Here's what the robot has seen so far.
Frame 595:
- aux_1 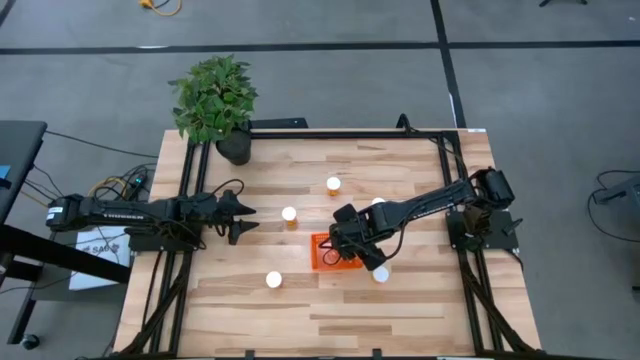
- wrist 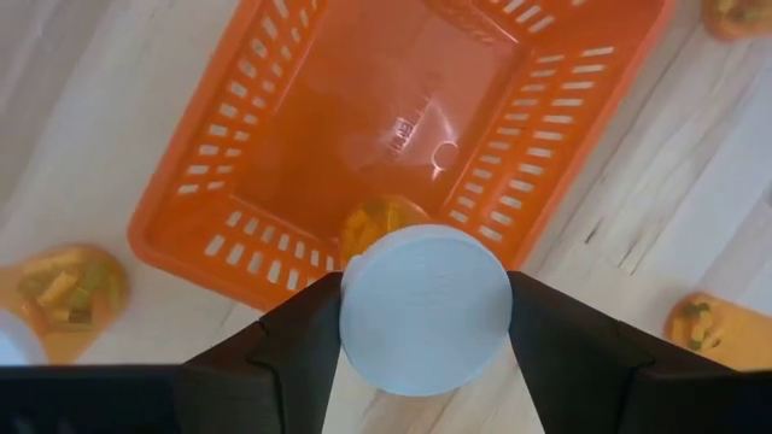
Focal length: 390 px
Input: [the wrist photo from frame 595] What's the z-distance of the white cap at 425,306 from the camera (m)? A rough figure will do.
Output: Roughly 0.09 m.
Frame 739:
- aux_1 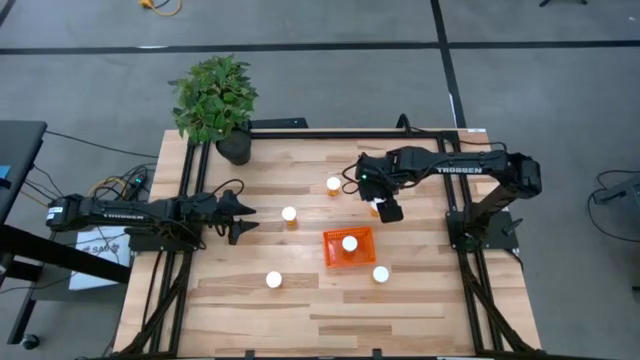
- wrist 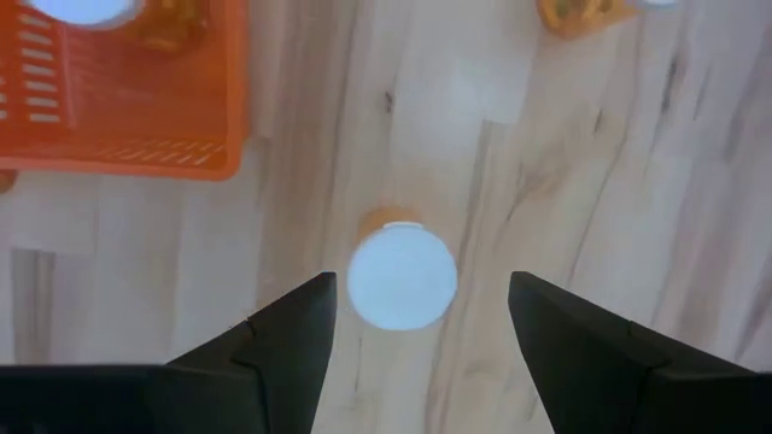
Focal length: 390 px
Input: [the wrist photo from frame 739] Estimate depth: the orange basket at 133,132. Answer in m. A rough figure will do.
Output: Roughly 0.20 m.
